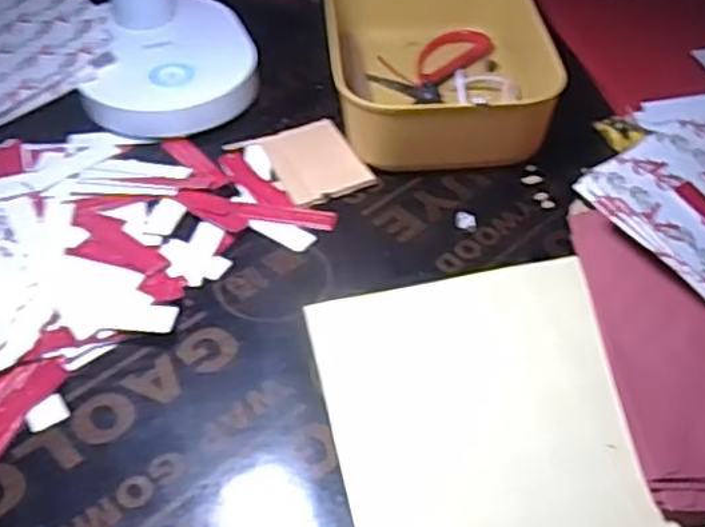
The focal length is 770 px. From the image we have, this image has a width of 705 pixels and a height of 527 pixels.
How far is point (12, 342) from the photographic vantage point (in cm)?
39.9

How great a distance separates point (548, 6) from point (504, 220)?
8.61 inches

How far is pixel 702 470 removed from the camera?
0.327 meters

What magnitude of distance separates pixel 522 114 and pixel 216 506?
0.924ft

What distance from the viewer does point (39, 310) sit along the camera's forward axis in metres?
0.412

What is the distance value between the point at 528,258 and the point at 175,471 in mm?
221

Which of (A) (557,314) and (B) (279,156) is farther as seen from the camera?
(B) (279,156)

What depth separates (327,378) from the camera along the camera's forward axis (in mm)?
381

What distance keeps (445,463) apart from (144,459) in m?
0.136

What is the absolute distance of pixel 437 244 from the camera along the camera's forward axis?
1.462ft

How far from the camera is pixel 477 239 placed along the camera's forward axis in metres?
0.448

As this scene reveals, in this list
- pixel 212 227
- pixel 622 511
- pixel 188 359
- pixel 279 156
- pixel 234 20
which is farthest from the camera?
pixel 234 20

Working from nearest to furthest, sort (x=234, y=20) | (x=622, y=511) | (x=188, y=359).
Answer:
1. (x=622, y=511)
2. (x=188, y=359)
3. (x=234, y=20)

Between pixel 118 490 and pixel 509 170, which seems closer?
pixel 118 490

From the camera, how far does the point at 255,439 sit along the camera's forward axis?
1.183ft

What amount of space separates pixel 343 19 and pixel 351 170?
162mm

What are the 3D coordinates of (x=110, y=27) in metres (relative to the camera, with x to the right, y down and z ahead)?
(-0.168, -0.165, 0.566)

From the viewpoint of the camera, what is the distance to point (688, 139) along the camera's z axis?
412 mm

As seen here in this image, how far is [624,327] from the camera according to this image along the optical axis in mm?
382

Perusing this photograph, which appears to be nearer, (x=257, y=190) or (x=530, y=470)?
(x=530, y=470)

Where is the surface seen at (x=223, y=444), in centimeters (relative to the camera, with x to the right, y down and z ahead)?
(-5.9, 8.4, 36.0)

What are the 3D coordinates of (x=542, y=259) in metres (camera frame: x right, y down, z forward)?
(0.110, -0.002, 0.436)

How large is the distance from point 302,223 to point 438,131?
9.8 cm
